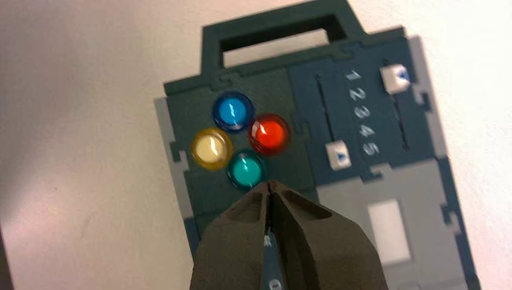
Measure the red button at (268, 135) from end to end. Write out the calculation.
Actual span ≈ 3.3 cm
Endpoints: (268, 113), (268, 155)
Span in pixels = 155 - 113 = 42 px
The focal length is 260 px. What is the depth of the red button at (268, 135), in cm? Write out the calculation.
Distance from the camera = focal length * actual span / span in pixels = 260 * 3.3 / 42 = 20.4 cm
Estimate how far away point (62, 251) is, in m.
0.299
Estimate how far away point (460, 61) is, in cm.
29.2
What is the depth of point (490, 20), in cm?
29.1
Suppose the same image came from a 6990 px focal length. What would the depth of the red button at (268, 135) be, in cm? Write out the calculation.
Distance from the camera = focal length * actual span / span in pixels = 6990 * 3.3 / 42 = 549.2 cm
